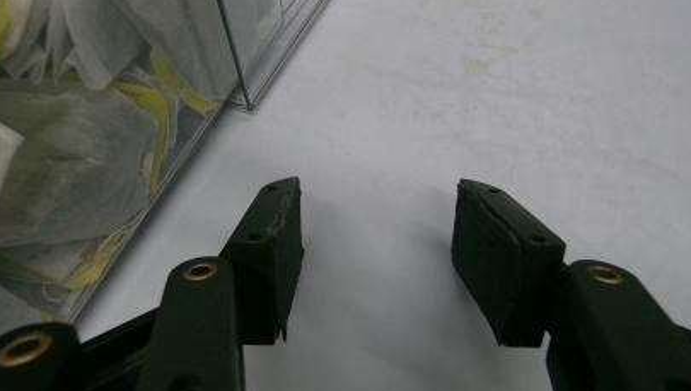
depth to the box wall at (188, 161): 5.0 in.
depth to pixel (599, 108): 5.6 in.
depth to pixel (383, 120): 5.4 in.
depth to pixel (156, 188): 4.3 in.
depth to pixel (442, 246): 4.4 in.
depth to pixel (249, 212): 3.2 in.
